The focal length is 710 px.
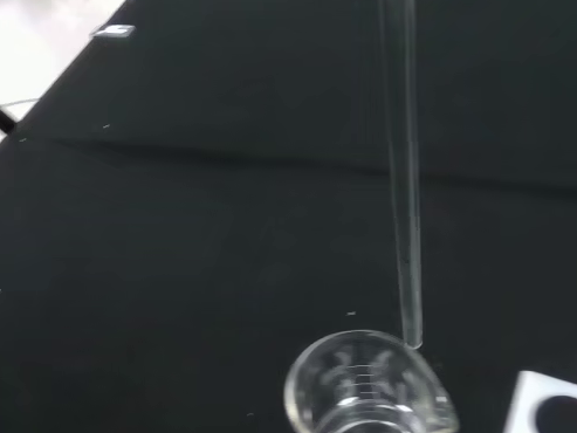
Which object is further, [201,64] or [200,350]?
[201,64]

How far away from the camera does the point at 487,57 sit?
66.7 cm

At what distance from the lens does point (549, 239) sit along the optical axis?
50.5 cm

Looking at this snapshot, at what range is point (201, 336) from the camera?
489mm

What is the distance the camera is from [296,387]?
0.344 metres

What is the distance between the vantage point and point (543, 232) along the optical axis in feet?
1.677

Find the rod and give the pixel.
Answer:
(405, 173)

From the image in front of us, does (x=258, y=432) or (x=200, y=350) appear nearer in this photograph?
(x=258, y=432)

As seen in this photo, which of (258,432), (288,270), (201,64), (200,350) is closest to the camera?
(258,432)

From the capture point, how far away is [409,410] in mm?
379

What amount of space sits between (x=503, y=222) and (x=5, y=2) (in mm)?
2639

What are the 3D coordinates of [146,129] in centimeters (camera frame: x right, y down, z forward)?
(-13.2, -8.2, 66.6)

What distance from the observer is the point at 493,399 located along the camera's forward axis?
0.428 m

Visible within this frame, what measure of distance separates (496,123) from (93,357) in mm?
369

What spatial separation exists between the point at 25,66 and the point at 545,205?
7.086ft

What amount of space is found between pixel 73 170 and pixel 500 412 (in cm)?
41.3

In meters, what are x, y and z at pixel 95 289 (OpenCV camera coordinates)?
(-0.144, 0.054, 0.533)

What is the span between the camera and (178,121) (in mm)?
667
